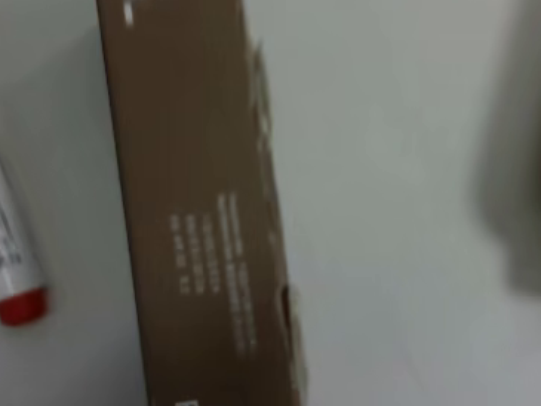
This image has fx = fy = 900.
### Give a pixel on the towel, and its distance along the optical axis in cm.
I don't see the towel anywhere in the frame.

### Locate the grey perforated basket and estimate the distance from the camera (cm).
I can't see the grey perforated basket here.

